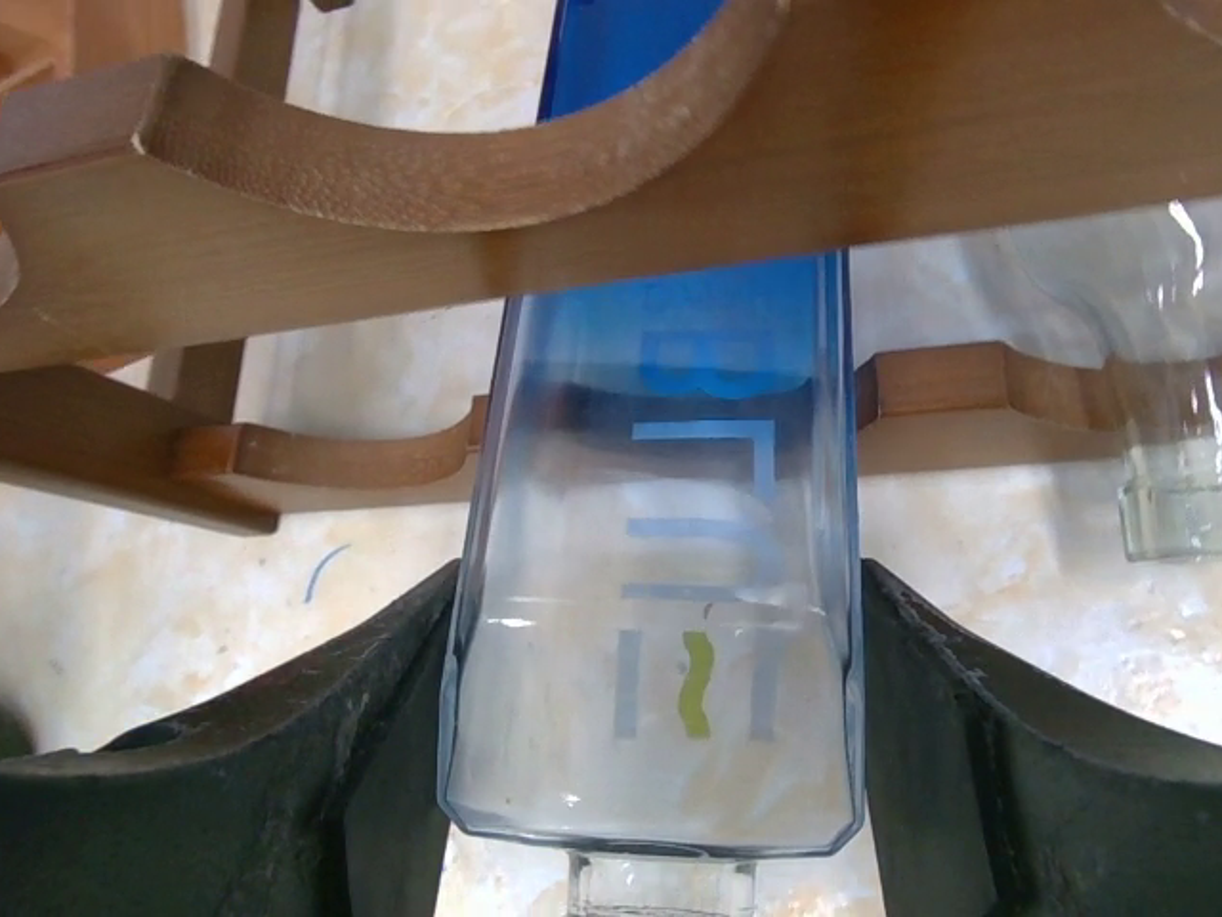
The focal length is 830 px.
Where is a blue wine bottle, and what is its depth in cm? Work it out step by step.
Position in the image: (653, 459)
Endpoints: (461, 582), (856, 582)
Apparent size = 856 - 461 = 395 px
True size ≈ 6.0 cm
Distance = focal length × true size / apparent size = 830 × 6.0 / 395 = 12.6 cm
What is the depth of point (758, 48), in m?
0.074
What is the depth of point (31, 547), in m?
0.286
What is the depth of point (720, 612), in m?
0.117
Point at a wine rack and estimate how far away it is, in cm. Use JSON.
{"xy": [453, 172], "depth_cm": 9.9}
